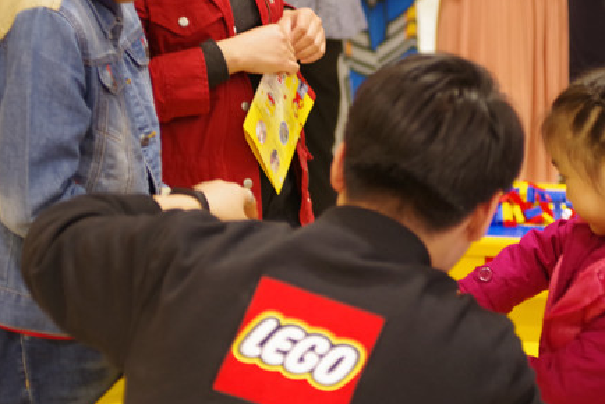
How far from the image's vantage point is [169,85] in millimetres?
2410

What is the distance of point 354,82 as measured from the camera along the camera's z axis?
18.1 ft

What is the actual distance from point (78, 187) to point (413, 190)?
1.98ft

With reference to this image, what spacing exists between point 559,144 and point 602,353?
1.08ft

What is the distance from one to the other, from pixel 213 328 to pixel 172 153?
3.50 ft

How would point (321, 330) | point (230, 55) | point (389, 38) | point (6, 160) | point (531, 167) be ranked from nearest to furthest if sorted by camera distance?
1. point (321, 330)
2. point (6, 160)
3. point (230, 55)
4. point (531, 167)
5. point (389, 38)

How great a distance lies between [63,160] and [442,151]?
2.01 ft

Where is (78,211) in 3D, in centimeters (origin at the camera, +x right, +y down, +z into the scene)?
(-27, 1, 170)

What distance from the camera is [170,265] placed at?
156 cm

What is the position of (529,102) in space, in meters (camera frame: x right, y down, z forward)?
(0.72, -0.32, 4.45)

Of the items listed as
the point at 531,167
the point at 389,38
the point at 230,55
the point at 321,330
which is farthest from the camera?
the point at 389,38

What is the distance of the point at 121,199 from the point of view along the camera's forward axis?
1758 mm

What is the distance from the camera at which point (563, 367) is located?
6.66 feet

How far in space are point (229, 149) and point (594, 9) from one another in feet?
9.63

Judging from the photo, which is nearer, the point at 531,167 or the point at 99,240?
the point at 99,240

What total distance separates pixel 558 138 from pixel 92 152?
0.70 m

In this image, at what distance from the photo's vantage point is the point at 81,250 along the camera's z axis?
64.5 inches

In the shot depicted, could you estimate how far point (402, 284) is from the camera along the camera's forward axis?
4.92 feet

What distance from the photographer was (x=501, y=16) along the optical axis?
435 cm

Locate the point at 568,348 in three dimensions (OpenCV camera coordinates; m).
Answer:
(0.39, 0.21, 2.04)

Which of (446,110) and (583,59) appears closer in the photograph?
(446,110)

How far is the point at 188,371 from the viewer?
1508 millimetres

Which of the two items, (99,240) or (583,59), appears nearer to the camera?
(99,240)
